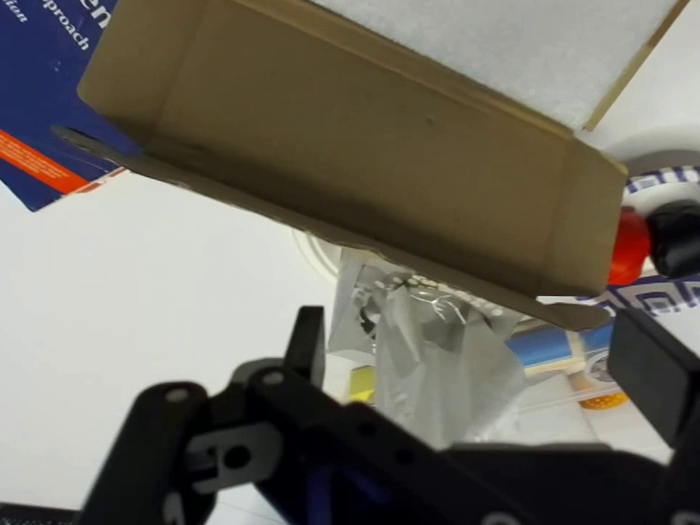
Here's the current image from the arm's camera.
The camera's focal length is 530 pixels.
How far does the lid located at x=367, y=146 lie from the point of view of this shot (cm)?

31.6

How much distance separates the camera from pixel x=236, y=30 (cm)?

30.7

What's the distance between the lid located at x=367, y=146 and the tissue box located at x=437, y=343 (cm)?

12.7

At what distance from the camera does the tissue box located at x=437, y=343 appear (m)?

0.327

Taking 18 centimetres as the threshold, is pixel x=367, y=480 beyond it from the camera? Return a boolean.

false

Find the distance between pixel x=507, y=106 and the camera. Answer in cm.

33.8

